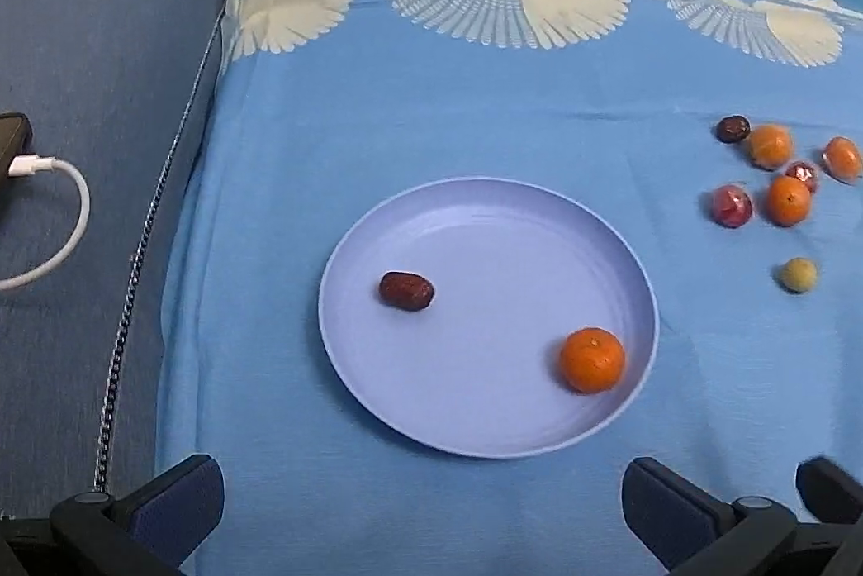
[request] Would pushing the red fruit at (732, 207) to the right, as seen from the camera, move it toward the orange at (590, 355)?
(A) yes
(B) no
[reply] (B)
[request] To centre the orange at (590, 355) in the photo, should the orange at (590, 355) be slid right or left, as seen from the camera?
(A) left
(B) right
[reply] (A)
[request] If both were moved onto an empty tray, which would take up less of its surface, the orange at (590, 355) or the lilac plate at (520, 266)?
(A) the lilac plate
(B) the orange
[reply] (B)
